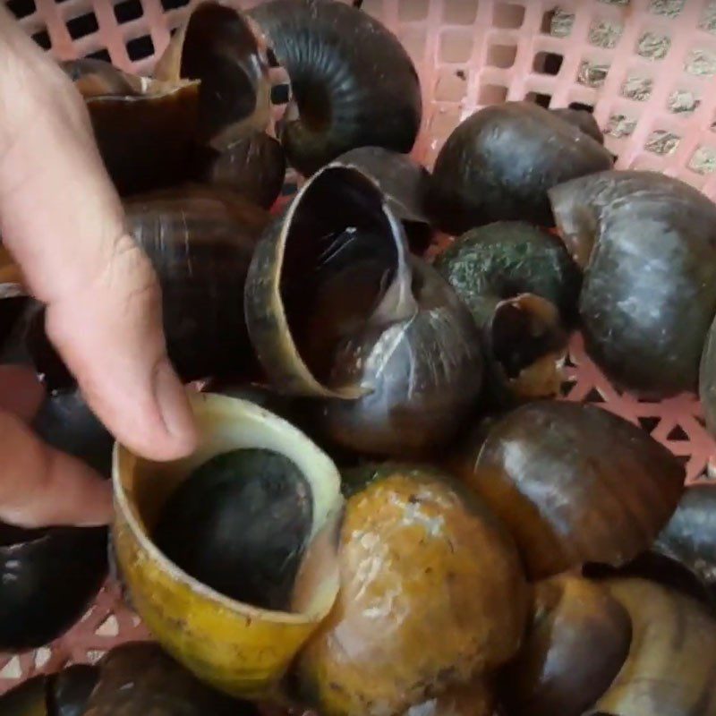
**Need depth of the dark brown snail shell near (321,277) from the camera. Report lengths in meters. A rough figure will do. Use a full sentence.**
From where the picture was taken, the dark brown snail shell near (321,277) is about 0.32 meters away.

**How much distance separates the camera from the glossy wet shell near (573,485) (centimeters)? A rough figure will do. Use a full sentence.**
The distance between the lens and the glossy wet shell near (573,485) is 29 centimeters.

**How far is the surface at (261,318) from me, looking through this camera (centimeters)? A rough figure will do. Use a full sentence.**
The surface at (261,318) sits 29 centimeters from the camera.

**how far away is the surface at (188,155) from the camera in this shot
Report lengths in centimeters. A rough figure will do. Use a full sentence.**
From the viewpoint of this photo, the surface at (188,155) is 33 centimeters away.

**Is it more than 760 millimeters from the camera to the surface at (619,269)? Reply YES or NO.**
NO.

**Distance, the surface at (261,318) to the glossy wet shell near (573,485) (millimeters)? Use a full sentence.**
The real-world distance between the surface at (261,318) and the glossy wet shell near (573,485) is approximately 60 millimeters.

